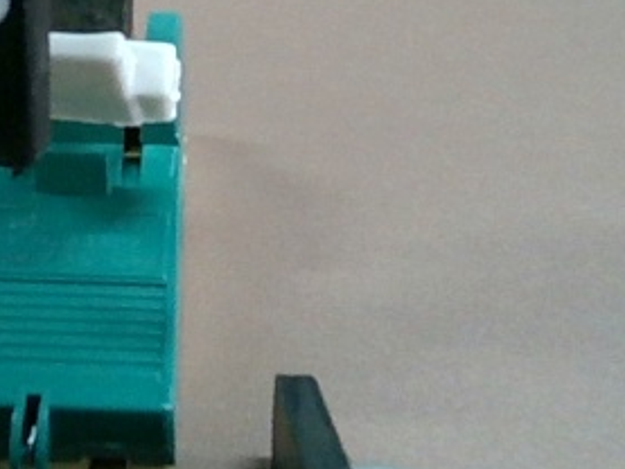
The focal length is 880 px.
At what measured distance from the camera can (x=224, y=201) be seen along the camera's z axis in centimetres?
22.1

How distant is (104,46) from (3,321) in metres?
0.052

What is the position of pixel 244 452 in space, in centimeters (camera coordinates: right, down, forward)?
(-1.3, 3.9, 16.5)

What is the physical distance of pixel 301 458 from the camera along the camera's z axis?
0.136m

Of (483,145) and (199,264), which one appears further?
(483,145)

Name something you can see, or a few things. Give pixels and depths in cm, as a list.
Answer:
- slim dark-green rectangular load switch (50, 316): 14.4 cm

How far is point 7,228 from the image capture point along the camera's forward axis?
6.22 inches

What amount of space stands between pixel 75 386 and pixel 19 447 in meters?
0.012

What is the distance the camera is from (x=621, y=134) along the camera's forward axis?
266 millimetres

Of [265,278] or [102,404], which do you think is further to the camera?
[265,278]

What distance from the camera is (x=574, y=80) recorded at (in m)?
0.290

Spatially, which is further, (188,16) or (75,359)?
(188,16)

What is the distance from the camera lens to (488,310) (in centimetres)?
20.2

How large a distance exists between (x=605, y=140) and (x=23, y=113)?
18.2cm

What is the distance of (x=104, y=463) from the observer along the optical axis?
0.141 m

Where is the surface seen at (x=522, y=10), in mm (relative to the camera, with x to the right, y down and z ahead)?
(75, -82, 327)

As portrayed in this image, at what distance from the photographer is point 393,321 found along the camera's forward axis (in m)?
0.196
